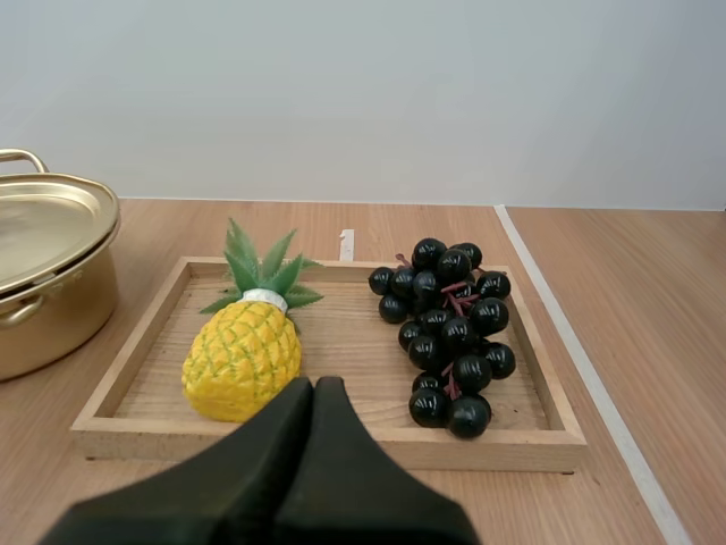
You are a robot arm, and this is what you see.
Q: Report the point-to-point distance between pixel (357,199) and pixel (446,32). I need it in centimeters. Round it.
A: 18
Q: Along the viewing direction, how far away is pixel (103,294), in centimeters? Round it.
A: 30
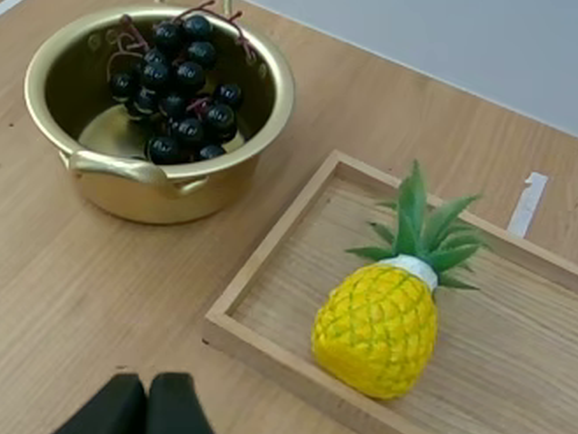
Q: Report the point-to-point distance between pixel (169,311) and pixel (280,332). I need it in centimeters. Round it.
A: 7
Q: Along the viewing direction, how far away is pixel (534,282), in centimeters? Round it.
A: 43
